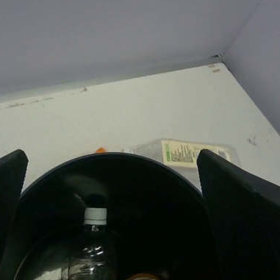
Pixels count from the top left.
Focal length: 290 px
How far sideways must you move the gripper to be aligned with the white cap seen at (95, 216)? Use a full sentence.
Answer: Laterally, the white cap seen at (95, 216) lies away from the gripper tips by 2.9 centimeters to the left.
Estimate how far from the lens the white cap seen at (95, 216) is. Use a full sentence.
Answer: In this image, the depth of the white cap seen at (95, 216) is roughly 38.0 centimeters.
